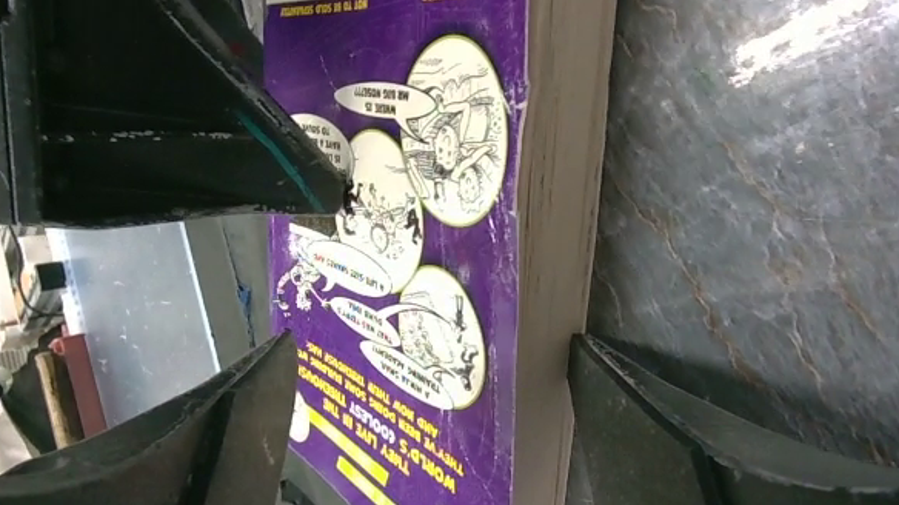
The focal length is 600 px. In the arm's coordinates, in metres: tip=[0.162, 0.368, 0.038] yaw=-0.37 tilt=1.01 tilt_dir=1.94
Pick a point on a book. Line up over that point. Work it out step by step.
Book: at (439, 25)
Going straight down, the gripper lands at: (449, 345)
Error right in the image ≈ 0.000 m
Error up in the image ≈ 0.076 m
Image right, in the arm's axes = (cos(yaw), sin(yaw)) = (cos(-0.37), sin(-0.37)) = (0.932, -0.362)
Image up, in the arm's axes = (-sin(yaw), cos(yaw)) = (0.362, 0.932)
Move = error right × image right + error up × image up = 0.000 × (0.932, -0.362) + 0.076 × (0.362, 0.932) = (0.028, 0.071) m
New position = tip + move = (0.162, 0.368) + (0.028, 0.071) = (0.190, 0.439) m
Distance to move = √(0.028² + 0.071²) = 0.076 m
Lined up before the move (within 0.02 m)? 0.076 ≥ 0.02, so no
